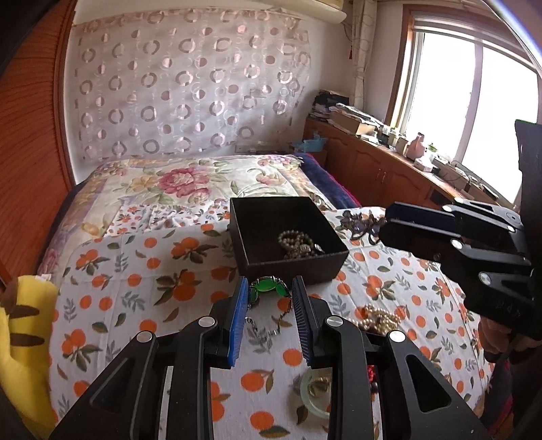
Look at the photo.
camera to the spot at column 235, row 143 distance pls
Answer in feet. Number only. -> 6.4
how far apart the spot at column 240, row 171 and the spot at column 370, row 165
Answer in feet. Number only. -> 3.3
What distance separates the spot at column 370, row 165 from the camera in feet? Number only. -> 4.7
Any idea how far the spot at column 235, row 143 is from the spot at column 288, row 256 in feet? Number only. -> 6.3
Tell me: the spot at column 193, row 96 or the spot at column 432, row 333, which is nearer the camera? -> spot at column 432, row 333
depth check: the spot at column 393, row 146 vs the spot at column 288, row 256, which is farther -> spot at column 393, row 146
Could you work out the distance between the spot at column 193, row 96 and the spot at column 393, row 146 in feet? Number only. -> 5.9
